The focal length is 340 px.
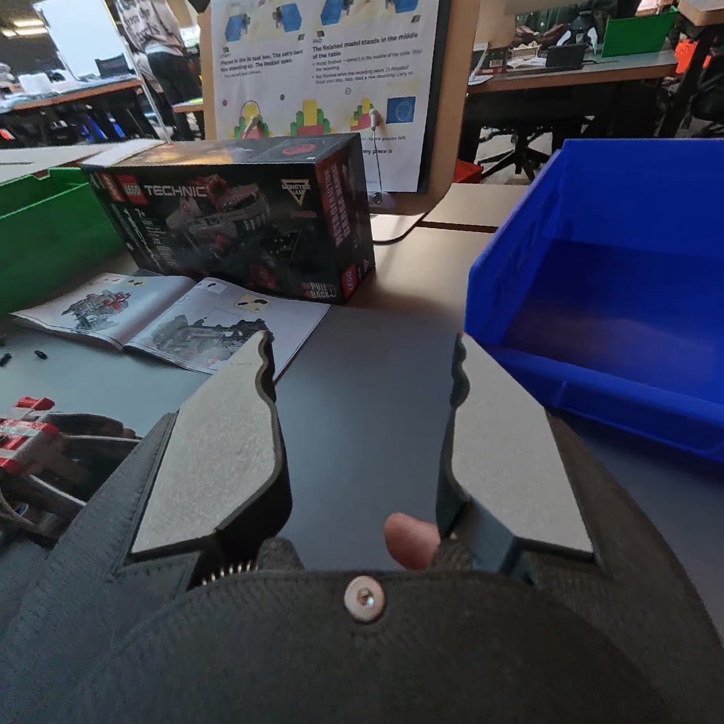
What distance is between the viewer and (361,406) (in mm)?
271

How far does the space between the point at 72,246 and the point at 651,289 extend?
72.6 cm

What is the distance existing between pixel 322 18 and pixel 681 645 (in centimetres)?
53.4

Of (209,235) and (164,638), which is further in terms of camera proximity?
(209,235)

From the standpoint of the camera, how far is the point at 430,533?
0.186 metres

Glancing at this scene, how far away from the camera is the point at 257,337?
126 mm

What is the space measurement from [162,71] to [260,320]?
4.417 meters

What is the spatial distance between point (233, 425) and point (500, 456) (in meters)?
0.065

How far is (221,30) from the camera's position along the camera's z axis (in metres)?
0.418

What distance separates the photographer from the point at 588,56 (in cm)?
139.5

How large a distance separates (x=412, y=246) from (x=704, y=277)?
29.9cm

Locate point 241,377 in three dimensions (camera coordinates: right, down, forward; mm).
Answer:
(-37, 5, 103)

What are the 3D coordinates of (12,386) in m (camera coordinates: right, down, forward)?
(-0.356, 0.025, 0.346)

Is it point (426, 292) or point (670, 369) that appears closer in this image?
point (670, 369)

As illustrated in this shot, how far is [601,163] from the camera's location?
1.144 feet

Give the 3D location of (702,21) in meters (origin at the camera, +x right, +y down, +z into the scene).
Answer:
(0.988, -0.990, 0.998)

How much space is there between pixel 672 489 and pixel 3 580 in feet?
1.333

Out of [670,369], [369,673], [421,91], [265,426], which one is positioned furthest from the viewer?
[421,91]

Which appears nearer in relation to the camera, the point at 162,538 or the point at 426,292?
the point at 162,538

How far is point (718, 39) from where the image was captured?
113.1cm

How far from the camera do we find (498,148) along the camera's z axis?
2602 millimetres

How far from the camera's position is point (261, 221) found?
33.5 centimetres

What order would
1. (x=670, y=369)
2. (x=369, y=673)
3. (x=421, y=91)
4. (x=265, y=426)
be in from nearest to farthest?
(x=369, y=673) → (x=265, y=426) → (x=670, y=369) → (x=421, y=91)
